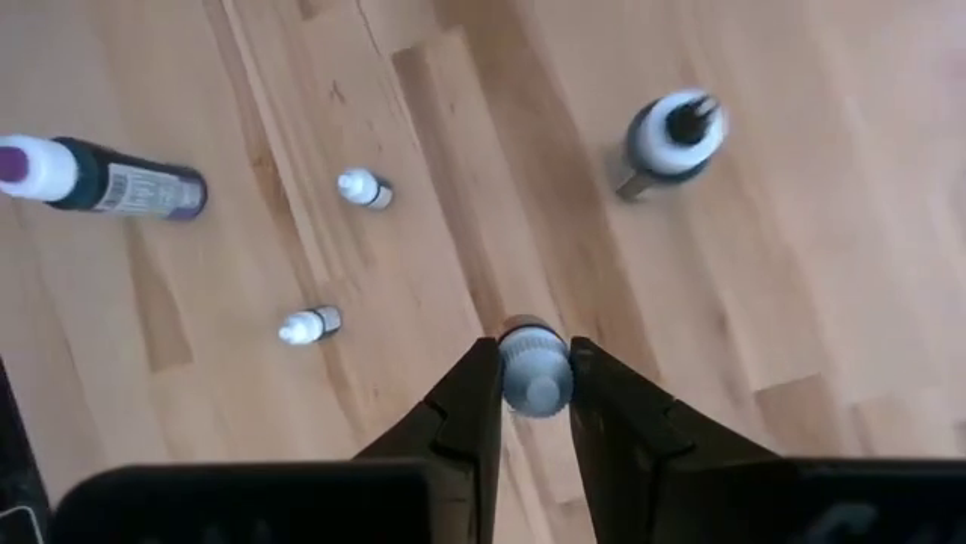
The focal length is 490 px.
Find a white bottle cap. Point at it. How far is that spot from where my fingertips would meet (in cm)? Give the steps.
Where the fingertips would meet: at (533, 357), depth: about 10.9 cm
White bottle cap: at (38, 163), depth: about 21.2 cm
Ahead = object depth - fingertip depth = 21.2 - 10.9 = 10.3 cm
Right of the fingertips: about -20.6 cm
Down from the fingertips: about -6.7 cm
Distance = sqrt(ahead^2 + right^2 + down^2) = sqrt(10.3^2 + (-20.6)^2 + (-6.7)^2) = 24.0 cm
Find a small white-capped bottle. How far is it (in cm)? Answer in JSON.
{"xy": [364, 188], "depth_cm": 25.3}
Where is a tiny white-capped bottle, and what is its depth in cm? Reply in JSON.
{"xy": [313, 324], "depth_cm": 26.6}
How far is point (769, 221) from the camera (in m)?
0.26
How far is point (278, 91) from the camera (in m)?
0.30
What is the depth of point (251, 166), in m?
0.30
